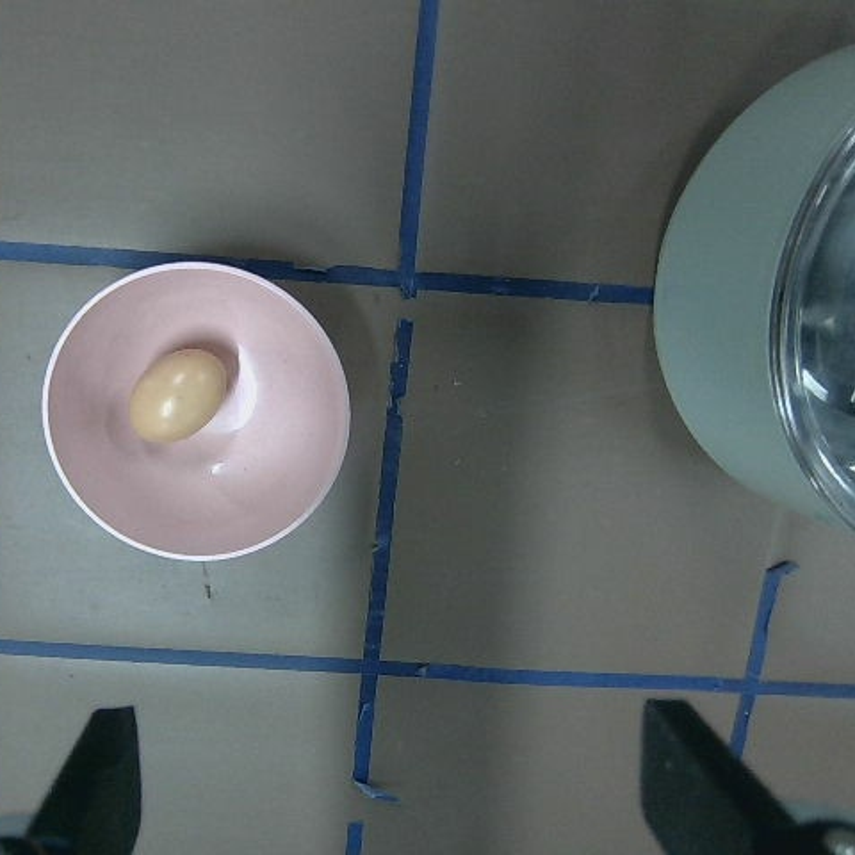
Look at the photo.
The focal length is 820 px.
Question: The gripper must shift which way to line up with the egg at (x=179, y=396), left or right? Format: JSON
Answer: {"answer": "left"}

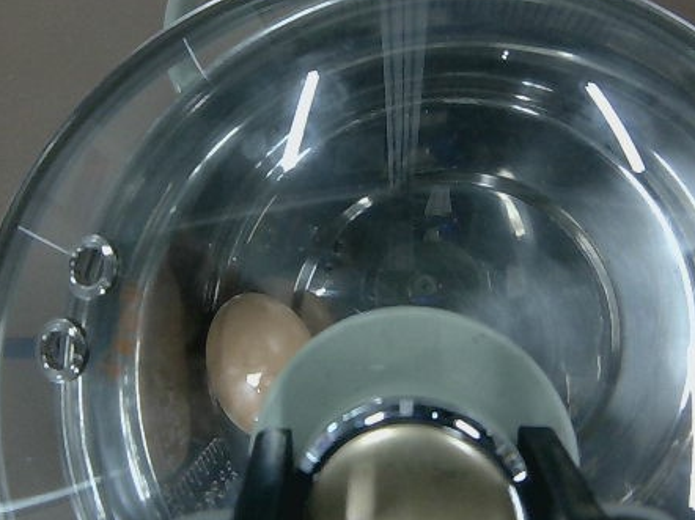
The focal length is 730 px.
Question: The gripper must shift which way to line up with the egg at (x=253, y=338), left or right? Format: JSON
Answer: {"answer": "left"}

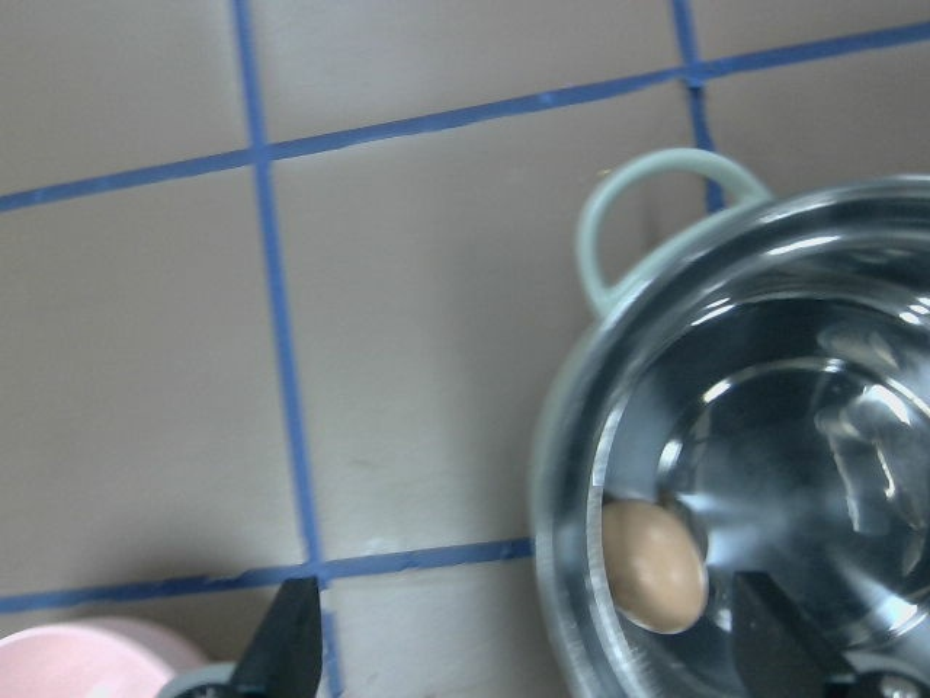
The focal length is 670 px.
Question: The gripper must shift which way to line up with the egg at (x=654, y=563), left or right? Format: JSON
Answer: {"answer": "right"}

